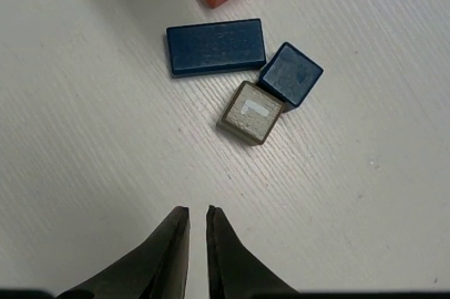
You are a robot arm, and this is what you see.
- the blue brick at column 214, row 47 measured length: 0.059 m.
- object width the blue brick at column 214, row 47: 0.030 m.
